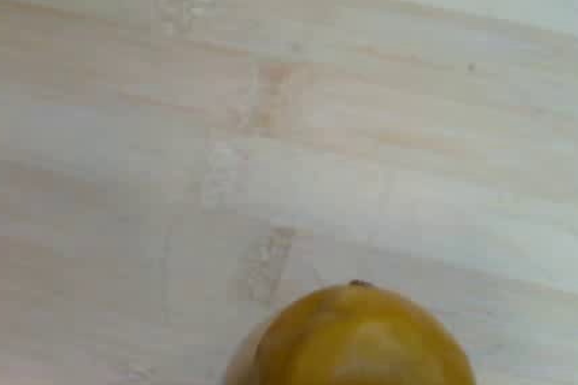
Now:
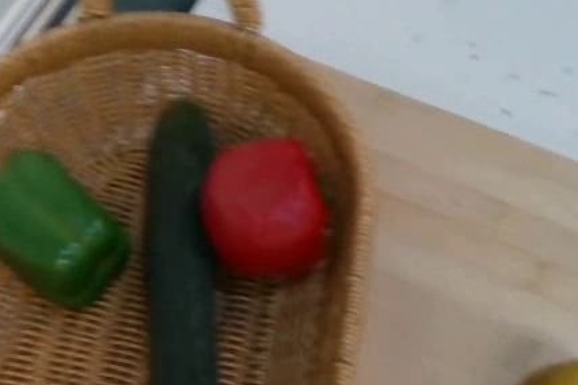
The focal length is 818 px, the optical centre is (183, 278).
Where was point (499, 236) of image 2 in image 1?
[188, 32]
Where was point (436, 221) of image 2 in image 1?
[68, 29]
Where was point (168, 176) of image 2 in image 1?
out of view
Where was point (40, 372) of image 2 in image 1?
out of view
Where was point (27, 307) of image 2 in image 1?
out of view
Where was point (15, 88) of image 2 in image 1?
out of view
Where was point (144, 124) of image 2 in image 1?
out of view
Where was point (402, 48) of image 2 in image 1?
out of view
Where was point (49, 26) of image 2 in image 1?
out of view
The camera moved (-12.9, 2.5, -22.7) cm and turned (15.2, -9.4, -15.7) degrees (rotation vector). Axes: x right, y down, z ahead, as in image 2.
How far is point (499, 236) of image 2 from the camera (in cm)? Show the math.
Same point in image 1: (188, 32)
Lens distortion: small
Corrected for the turn = (188, 32) rotated by (-15.2, 9.4, 15.7) degrees = (356, 280)
Shift in x = 356 - 499 = -143 px
Pixels from centre = 356 - 183 = 173 px
Depth = (focal length * move right - pixels from centre * move ahead) / shift = (818 * (-12.9) - 173 * (-22.7)) / (-143) = (-10552.2 - (-3927.1)) / (-143) = -6625.1 / (-143) = 46.3 cm
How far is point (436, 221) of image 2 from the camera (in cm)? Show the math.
Same point in image 1: (68, 29)
Lens distortion: small
Corrected for the turn = (68, 29) rotated by (-15.2, 9.4, 15.7) degrees = (243, 249)
Shift in x = 243 - 436 = -193 px
Pixels from centre = 243 - 183 = 60 px
Depth = (focal length * move right - pixels from centre * move ahead) / shift = (818 * (-12.9) - 60 * (-22.7)) / (-193) = (-10552.2 - (-1362)) / (-193) = -9190.2 / (-193) = 47.6 cm
